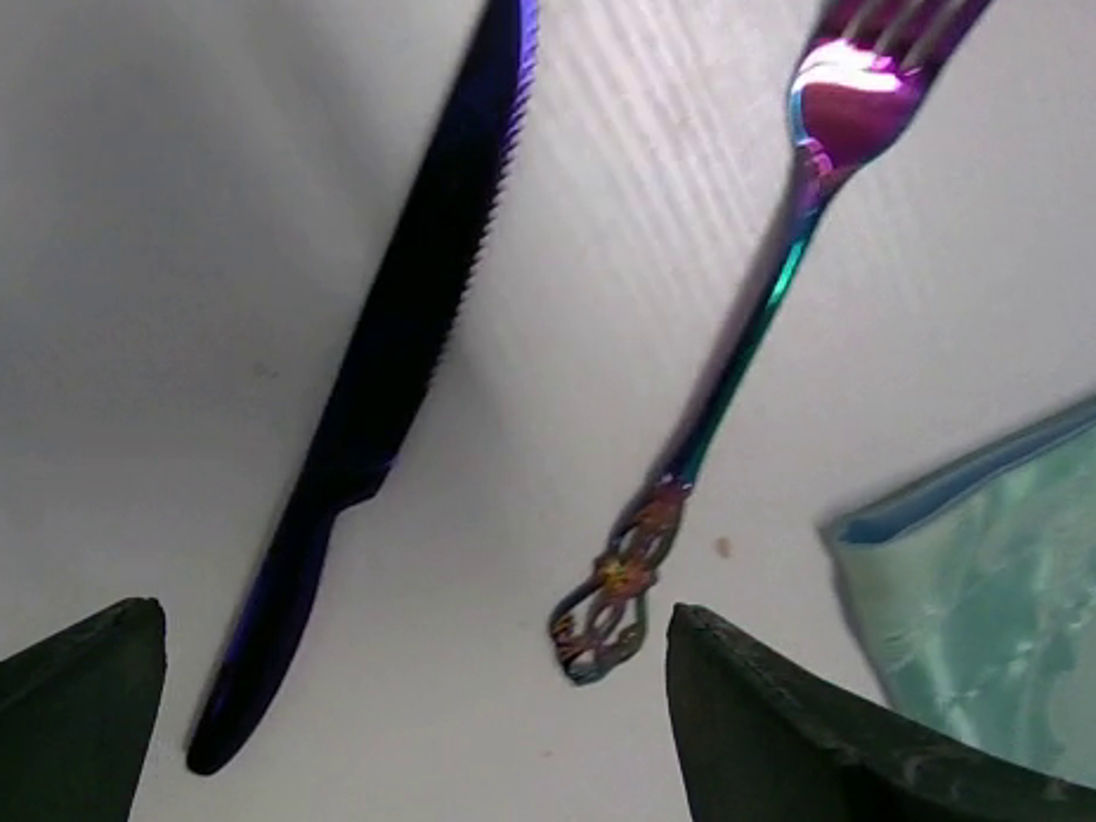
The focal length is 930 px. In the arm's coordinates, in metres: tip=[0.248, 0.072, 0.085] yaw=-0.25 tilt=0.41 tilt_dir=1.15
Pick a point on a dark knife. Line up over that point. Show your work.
Dark knife: at (409, 308)
Where the gripper would land: (398, 443)
Offset right in the picture ≈ 0.003 m
Offset up in the picture ≈ 0.033 m
Picture right, in the arm's axes = (cos(yaw), sin(yaw)) = (cos(-0.25), sin(-0.25)) = (0.969, -0.247)
Picture up, in the arm's axes = (-sin(yaw), cos(yaw)) = (0.247, 0.969)
Move = offset right × picture right + offset up × picture up = 0.003 × (0.969, -0.247) + 0.033 × (0.247, 0.969) = (0.011, 0.031) m
Target = tip + move = (0.248, 0.072) + (0.011, 0.031) = (0.259, 0.103) m
Length of the move = √(0.011² + 0.031²) = 0.033 m
Lined up already (within 0.02 m)? 0.033 ≥ 0.02, so no
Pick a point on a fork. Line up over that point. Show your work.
Fork: at (910, 3)
Where the gripper would land: (398, 443)
Offset right in the picture ≈ 0.098 m
Offset up in the picture ≈ 0.091 m
Picture right, in the arm's axes = (cos(yaw), sin(yaw)) = (cos(-0.25), sin(-0.25)) = (0.969, -0.247)
Picture up, in the arm's axes = (-sin(yaw), cos(yaw)) = (0.247, 0.969)
Move = offset right × picture right + offset up × picture up = 0.098 × (0.969, -0.247) + 0.091 × (0.247, 0.969) = (0.117, 0.064) m
Target = tip + move = (0.248, 0.072) + (0.117, 0.064) = (0.365, 0.136) m
Length of the move = √(0.117² + 0.064²) = 0.133 m
Lined up already (within 0.02 m)? 0.133 ≥ 0.02, so no
